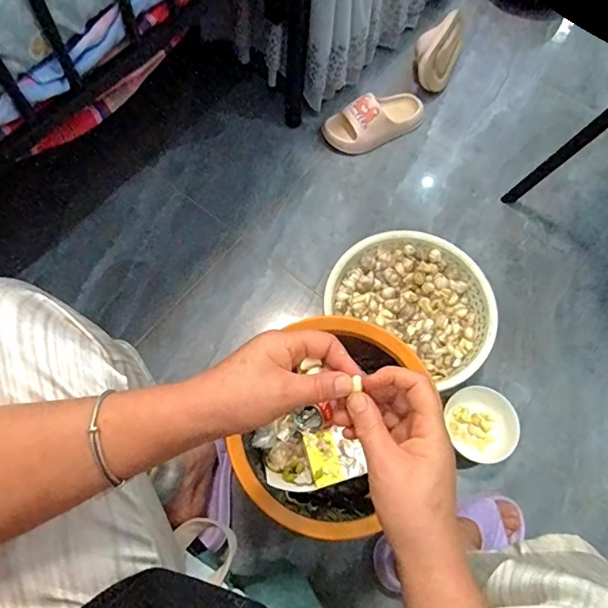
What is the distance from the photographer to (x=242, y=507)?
775 millimetres

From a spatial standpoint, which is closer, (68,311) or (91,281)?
(68,311)

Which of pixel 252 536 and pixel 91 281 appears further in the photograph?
pixel 91 281

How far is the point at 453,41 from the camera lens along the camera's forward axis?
1.105 metres

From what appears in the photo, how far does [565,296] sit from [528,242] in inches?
5.15

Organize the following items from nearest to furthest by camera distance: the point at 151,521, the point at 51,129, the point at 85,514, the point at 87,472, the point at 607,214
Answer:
the point at 87,472, the point at 85,514, the point at 151,521, the point at 51,129, the point at 607,214

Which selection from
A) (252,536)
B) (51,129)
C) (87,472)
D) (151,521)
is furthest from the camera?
(252,536)

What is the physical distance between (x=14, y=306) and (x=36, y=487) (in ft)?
0.490

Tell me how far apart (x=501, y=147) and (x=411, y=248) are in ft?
1.314

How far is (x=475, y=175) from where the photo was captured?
104.0 centimetres

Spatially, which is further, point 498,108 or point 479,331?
point 498,108

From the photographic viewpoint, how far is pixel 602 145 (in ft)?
3.452

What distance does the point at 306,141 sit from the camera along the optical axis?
1.066m

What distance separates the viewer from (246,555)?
75.6 cm

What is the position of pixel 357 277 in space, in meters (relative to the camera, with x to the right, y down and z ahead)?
(0.096, -0.049, 0.856)

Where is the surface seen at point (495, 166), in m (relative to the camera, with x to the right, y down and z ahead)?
(0.423, -0.302, 1.046)

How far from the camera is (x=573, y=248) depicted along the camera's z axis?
3.162 feet

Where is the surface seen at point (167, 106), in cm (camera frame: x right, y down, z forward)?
(-29.8, -43.2, 104.2)

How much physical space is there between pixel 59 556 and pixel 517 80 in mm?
1277

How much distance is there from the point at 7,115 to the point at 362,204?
65.9 cm

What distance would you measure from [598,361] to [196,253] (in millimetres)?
801

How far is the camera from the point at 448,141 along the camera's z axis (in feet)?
3.540

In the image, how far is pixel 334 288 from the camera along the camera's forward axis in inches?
33.48
